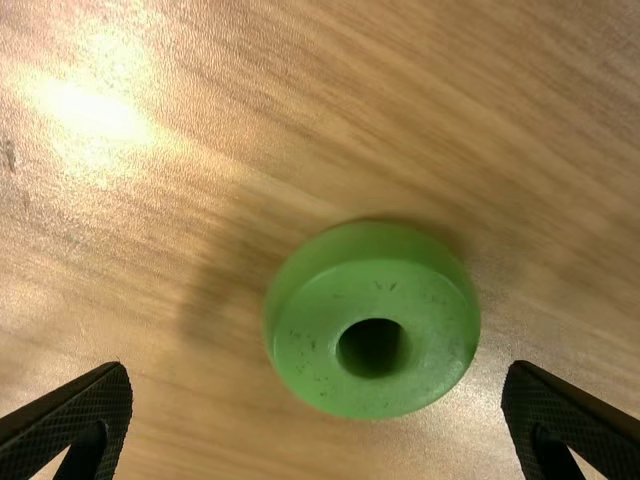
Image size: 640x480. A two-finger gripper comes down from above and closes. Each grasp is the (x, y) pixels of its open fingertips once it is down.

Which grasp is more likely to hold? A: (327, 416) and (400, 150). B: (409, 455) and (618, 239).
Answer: A

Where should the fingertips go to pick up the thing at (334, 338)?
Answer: [[229, 327], [510, 279]]

